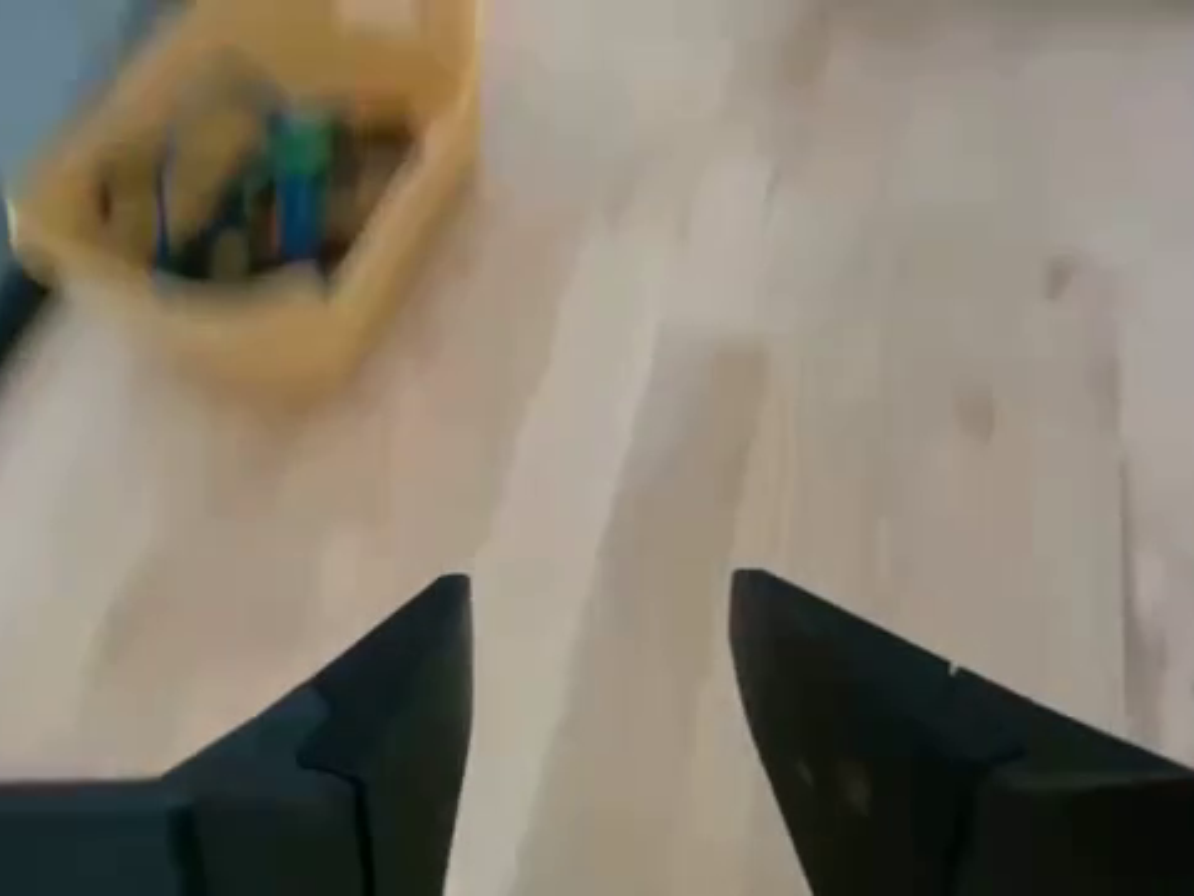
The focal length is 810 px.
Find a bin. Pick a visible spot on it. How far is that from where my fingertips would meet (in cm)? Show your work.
Where the fingertips would meet: at (596, 596), depth: about 11.0 cm
Bin: at (274, 334), depth: about 30.7 cm
Forward = object depth - fingertip depth = 30.7 - 11.0 = 19.7 cm
Right of the fingertips: about -10.4 cm
Down from the fingertips: about -6.5 cm
Distance = sqrt(forward^2 + right^2 + down^2) = sqrt(19.7^2 + (-10.4)^2 + (-6.5)^2) = 23.2 cm
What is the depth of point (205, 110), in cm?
38.8
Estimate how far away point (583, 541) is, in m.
0.315
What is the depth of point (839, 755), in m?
0.077
